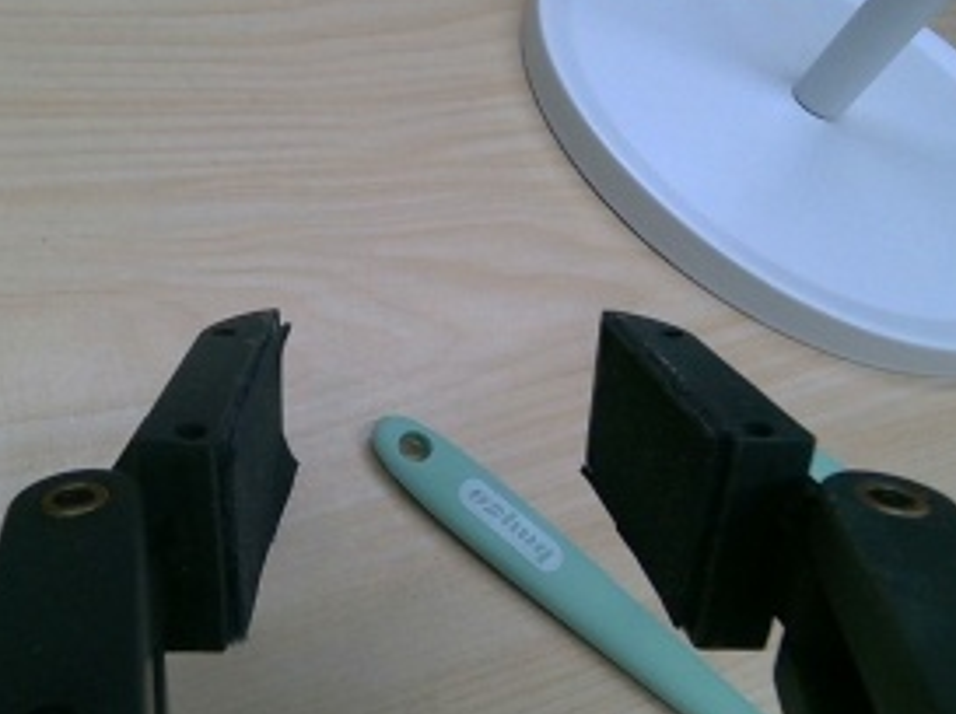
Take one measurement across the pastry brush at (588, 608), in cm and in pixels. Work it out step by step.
Physical size ~ 1.3 cm
Edges: (571, 630), (611, 581)
Apparent size = sqrt((611 - 571)**2 + (630 - 581)**2) = 63 px
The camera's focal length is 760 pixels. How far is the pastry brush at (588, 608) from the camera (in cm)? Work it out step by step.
Depth = focal length * physical size / apparent size = 760 * 1.3 / 63 = 15.7 cm
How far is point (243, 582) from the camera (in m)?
0.082
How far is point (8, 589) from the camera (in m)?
0.060
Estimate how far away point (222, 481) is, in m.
0.078
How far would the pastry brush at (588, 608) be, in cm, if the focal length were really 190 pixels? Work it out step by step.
Depth = focal length * physical size / apparent size = 190 * 1.3 / 63 = 3.9 cm
